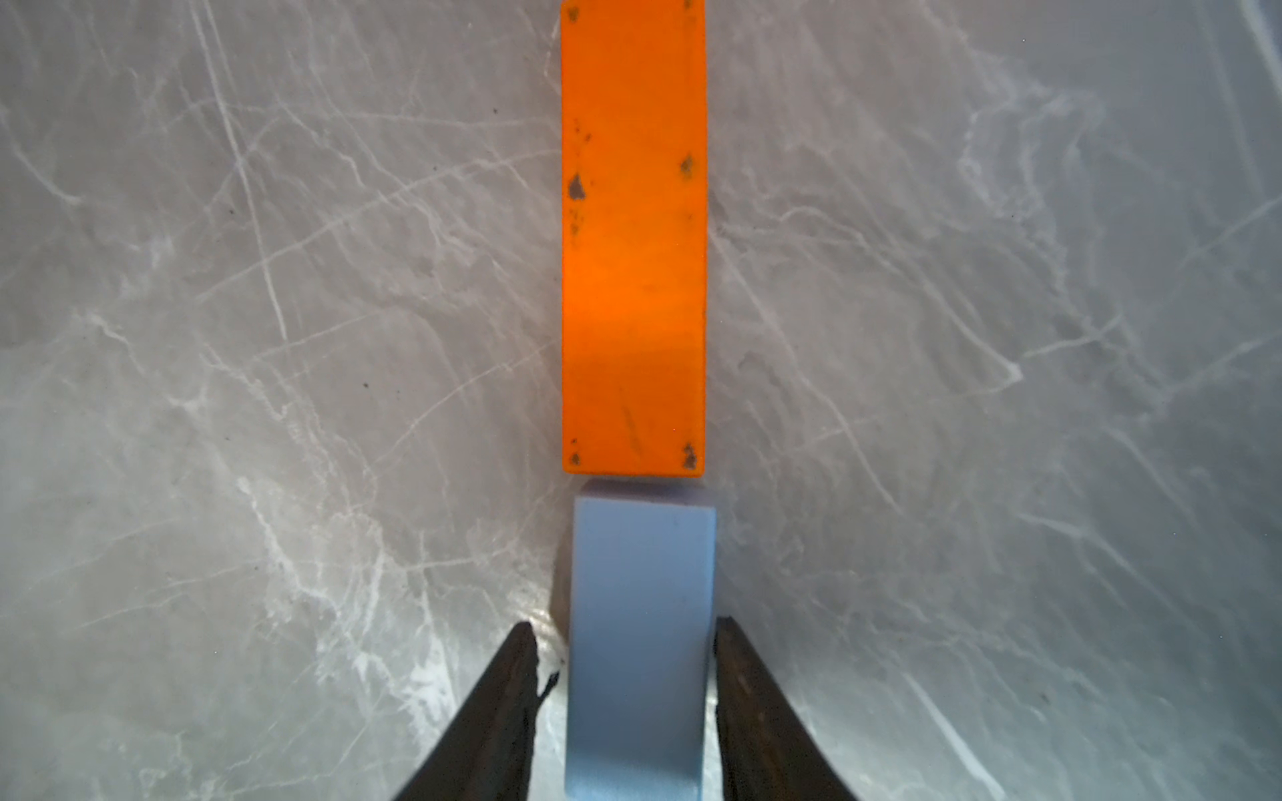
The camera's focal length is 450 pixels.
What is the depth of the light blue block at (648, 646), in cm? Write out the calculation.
Actual size ≈ 2.8 cm
Endpoints: (570, 644), (711, 649)
Apparent size = sqrt((711 - 570)^2 + (649 - 644)^2) = 141 px
Distance from the camera = focal length * actual size / apparent size = 450 * 2.8 / 141 = 8.9 cm
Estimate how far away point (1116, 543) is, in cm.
9.5
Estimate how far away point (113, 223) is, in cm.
11.5
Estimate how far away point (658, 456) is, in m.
0.089
